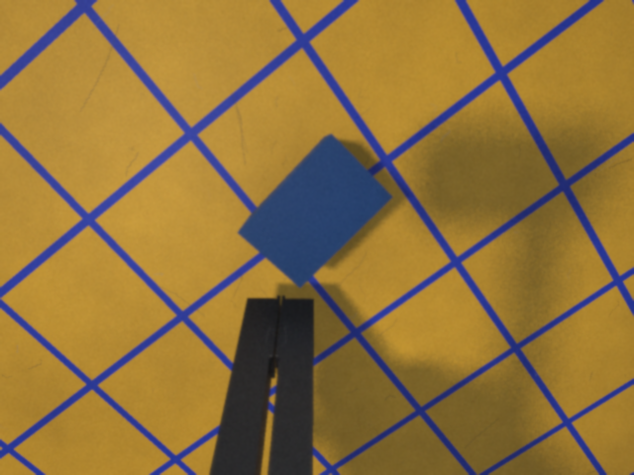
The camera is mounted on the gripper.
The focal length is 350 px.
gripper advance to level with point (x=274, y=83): 1.7 in
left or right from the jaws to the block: right
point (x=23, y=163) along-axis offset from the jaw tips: 1.1 in
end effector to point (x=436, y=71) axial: 1.9 in
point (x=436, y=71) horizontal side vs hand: right
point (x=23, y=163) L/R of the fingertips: left
